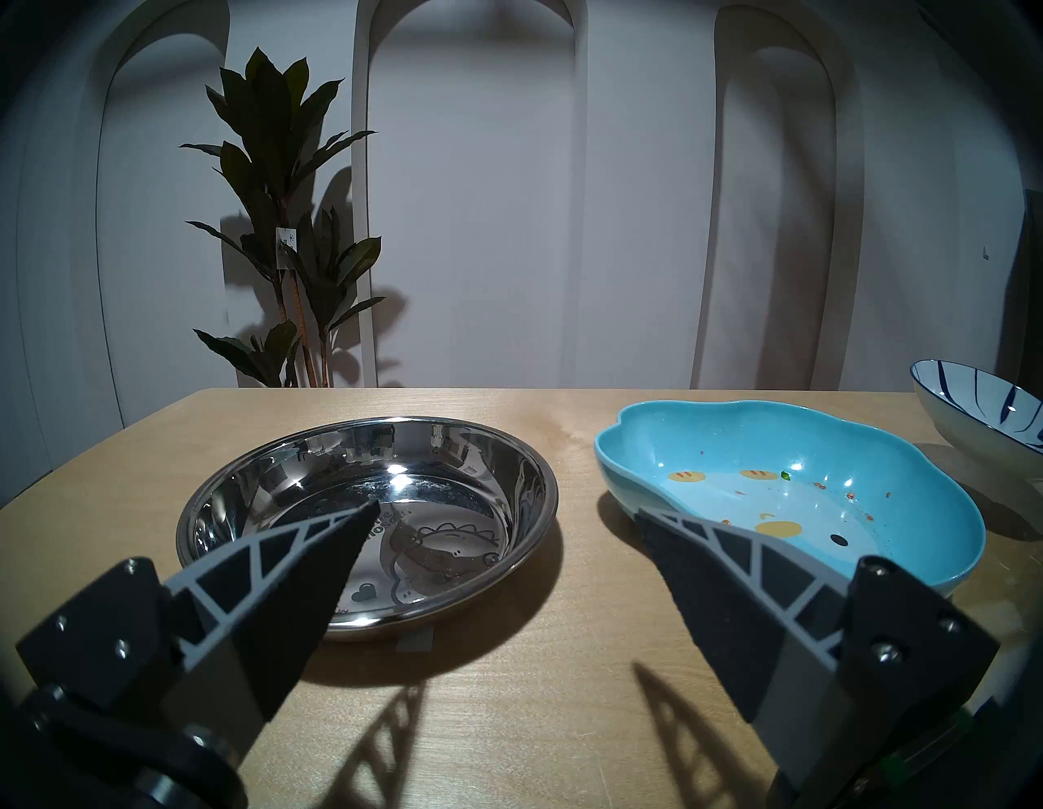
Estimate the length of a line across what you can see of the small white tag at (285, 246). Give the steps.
Physical size ~ 12.9 cm
Edges: (285, 228), (286, 270)
Size in the image = sqrt((286 - 285)**2 + (270 - 228)**2) = 42 px
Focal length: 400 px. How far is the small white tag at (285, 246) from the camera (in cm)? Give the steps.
Depth = focal length * physical size / size in the image = 400 * 12.9 / 42 = 122.9 cm
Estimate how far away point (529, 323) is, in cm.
165.4
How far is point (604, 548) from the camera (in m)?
0.225
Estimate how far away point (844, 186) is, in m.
1.524
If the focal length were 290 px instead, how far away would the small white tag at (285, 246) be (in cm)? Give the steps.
Depth = focal length * physical size / size in the image = 290 * 12.9 / 42 = 89.1 cm
